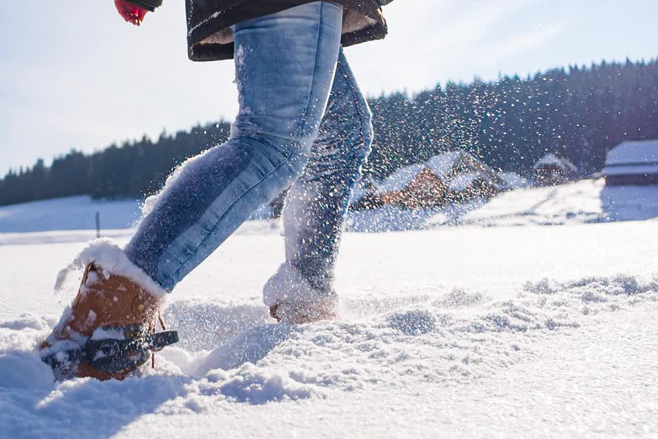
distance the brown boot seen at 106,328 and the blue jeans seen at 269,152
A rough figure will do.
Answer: 44 centimeters
